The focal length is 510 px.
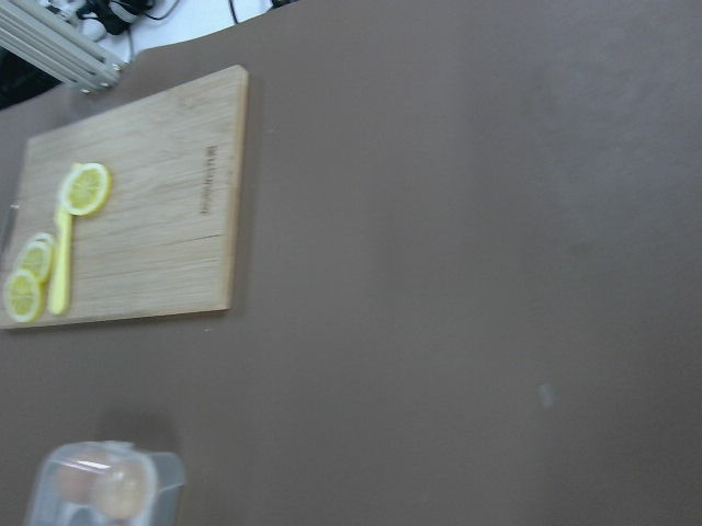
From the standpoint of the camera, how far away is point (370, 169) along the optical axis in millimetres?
412

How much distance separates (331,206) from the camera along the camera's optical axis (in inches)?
16.53

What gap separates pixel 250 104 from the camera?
0.49m

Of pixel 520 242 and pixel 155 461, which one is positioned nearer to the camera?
pixel 520 242

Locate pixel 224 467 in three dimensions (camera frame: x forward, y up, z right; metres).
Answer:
(0.404, -0.164, -0.102)

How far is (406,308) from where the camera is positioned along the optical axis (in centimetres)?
36.9

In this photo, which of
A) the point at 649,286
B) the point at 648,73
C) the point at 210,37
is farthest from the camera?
the point at 210,37

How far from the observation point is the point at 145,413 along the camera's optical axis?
0.46 m

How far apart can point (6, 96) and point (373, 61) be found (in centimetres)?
60.3

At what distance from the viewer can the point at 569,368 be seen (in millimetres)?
312

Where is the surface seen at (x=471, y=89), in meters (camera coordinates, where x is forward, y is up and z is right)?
(0.388, 0.132, 0.091)

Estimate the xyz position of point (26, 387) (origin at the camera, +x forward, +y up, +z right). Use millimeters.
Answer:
(540, -135, -348)

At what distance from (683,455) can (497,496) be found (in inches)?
4.18

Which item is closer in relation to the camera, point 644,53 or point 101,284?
point 644,53

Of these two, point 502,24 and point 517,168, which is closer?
point 517,168

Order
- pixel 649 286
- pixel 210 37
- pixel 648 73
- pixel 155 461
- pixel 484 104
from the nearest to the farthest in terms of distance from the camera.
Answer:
pixel 649 286, pixel 648 73, pixel 484 104, pixel 155 461, pixel 210 37

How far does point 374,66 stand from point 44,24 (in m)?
0.36

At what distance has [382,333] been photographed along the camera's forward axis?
373mm

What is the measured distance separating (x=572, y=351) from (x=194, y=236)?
324 mm

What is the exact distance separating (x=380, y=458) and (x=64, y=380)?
1.164 feet

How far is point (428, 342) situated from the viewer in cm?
35.6

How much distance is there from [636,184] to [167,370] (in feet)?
1.31

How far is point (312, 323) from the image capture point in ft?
1.32
